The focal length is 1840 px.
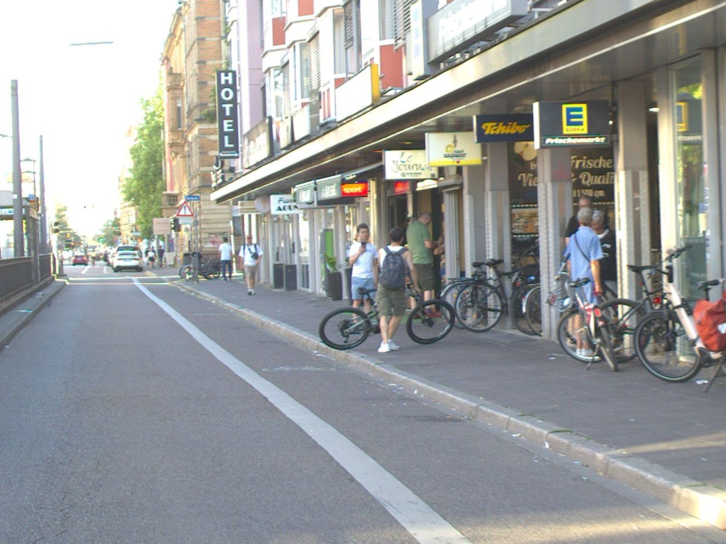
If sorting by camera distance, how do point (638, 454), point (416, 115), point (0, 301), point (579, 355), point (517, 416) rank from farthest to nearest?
point (0, 301)
point (416, 115)
point (579, 355)
point (517, 416)
point (638, 454)

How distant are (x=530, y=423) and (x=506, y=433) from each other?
353 millimetres

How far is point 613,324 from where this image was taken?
18013mm

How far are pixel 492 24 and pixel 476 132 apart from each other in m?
5.37

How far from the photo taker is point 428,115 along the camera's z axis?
27.1 m

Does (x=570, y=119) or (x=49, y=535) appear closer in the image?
(x=49, y=535)

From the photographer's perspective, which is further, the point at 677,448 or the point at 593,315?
the point at 593,315

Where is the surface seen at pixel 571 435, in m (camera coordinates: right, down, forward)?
(1.52, 1.18, 13.37)

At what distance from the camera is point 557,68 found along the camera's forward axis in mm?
19270

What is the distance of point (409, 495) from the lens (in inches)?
438

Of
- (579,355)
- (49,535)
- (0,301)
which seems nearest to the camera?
(49,535)

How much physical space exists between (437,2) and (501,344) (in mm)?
6900

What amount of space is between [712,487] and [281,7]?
46302 millimetres

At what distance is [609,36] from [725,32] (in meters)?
1.11

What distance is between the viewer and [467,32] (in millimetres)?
23024

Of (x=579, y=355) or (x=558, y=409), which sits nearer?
(x=558, y=409)

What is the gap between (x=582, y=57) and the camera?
18.3 meters

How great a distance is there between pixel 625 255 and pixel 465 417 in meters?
6.69

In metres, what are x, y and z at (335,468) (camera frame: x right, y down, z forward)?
(-0.18, 1.32, 12.49)

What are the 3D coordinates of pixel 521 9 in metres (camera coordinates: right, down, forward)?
(1.71, -2.82, 19.88)

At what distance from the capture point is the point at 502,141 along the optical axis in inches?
915

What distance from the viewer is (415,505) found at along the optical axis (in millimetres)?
10685

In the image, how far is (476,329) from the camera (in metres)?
27.7
